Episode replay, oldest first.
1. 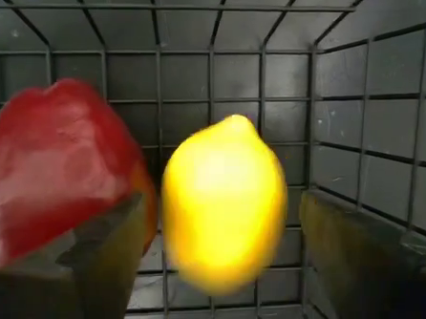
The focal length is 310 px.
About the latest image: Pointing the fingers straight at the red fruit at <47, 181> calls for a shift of 6 cm left and 1 cm up.
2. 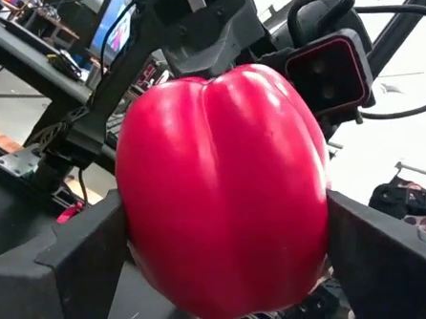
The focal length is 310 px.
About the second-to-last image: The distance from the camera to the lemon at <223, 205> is 11 cm.
